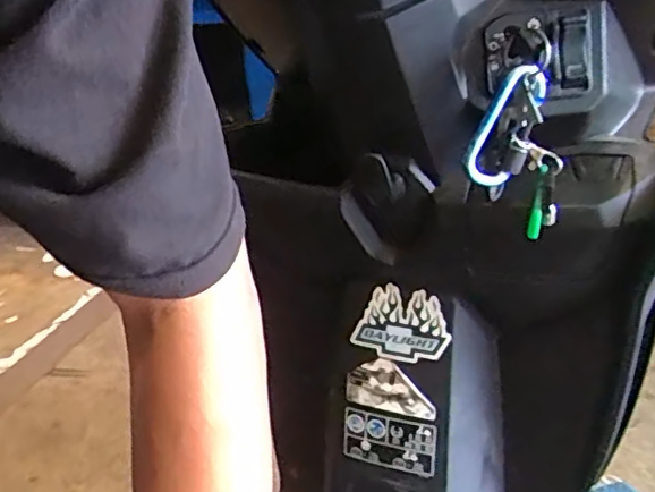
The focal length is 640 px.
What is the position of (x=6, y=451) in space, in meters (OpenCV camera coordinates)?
(-0.674, 0.431, 1.332)

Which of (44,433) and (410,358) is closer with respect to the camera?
(410,358)

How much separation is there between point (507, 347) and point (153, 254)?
1.100ft

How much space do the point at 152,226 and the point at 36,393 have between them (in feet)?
4.66

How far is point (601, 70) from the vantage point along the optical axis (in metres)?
0.43

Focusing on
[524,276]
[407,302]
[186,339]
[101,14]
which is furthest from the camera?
[407,302]

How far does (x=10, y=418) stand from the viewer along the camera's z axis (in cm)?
142.5

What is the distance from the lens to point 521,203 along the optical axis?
0.43 m

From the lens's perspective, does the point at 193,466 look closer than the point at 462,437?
Yes

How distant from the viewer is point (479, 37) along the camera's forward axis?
0.43 metres

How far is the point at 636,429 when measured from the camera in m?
1.14

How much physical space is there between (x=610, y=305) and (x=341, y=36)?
0.818 ft

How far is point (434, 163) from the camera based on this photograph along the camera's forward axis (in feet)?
1.49

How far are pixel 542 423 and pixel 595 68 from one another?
280 millimetres

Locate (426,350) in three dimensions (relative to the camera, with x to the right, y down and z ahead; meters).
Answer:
(0.081, 0.086, 0.520)

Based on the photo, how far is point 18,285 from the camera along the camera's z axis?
2018 millimetres

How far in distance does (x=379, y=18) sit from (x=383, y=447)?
35.5 centimetres

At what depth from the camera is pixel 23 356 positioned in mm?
1615

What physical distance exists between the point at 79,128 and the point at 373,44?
0.22 metres

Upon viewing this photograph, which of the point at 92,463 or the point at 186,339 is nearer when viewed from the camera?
the point at 186,339

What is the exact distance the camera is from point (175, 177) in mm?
245

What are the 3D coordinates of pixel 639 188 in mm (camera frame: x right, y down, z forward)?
(208, -38, 423)

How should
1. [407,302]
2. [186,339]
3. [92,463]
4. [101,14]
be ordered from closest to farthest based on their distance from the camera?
[101,14] < [186,339] < [407,302] < [92,463]
